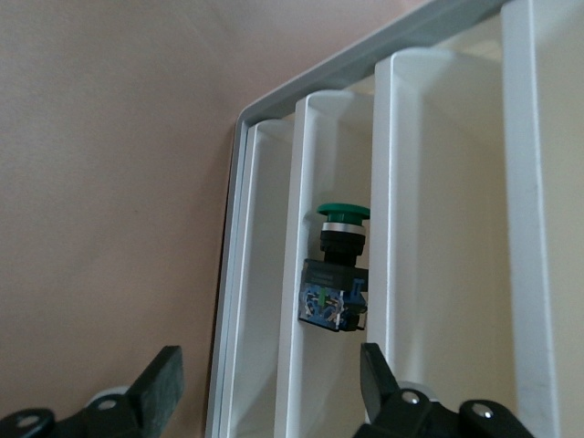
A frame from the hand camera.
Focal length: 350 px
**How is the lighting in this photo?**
The lighting is soft and rather dim, with gentle shadows inside the compartments.

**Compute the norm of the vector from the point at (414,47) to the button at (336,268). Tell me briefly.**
5.2 inches

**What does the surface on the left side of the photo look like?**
It is a plain, smooth pinkish-brown surface with no clear pattern.

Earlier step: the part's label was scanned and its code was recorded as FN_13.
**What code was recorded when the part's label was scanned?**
The recorded code was FN_13.

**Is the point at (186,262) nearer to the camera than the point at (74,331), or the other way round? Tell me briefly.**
Closer: the point at (74,331)

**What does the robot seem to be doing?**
Picking or placing a part in a divided tray

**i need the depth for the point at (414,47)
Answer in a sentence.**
The camera is 7.8 inches from the point at (414,47).

